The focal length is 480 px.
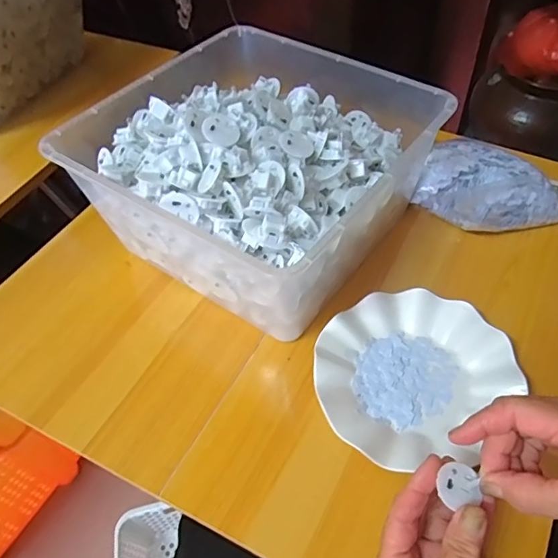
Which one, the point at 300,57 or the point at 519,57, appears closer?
the point at 300,57

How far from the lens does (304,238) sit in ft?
1.383

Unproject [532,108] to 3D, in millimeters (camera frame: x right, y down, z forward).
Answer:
(569, -378, 1071)

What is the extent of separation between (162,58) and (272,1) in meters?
0.216

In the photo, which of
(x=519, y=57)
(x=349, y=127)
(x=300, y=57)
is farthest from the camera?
(x=519, y=57)

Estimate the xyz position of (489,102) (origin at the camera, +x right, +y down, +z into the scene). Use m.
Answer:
(0.499, -0.413, 1.137)

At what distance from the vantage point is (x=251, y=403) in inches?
17.08

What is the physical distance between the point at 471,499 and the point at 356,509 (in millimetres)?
103

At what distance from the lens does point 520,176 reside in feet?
1.791

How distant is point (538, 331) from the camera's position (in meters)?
0.509

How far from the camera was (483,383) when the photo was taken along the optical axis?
427mm

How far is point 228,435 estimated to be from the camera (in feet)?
1.357

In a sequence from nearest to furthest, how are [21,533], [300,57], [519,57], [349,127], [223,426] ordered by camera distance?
[223,426] < [349,127] < [300,57] < [21,533] < [519,57]

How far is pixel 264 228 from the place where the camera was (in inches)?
15.83

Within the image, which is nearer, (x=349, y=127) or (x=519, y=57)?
(x=349, y=127)

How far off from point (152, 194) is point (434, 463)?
0.323 m

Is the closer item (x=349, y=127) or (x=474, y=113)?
(x=349, y=127)

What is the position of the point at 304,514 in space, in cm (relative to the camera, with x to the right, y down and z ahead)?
(2.1, 18.9, 37.2)

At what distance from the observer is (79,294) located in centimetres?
53.8

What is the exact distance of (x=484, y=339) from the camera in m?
0.448

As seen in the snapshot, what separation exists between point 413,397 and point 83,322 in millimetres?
340

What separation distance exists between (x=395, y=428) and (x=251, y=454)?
0.127 meters

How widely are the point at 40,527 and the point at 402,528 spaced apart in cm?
81.6
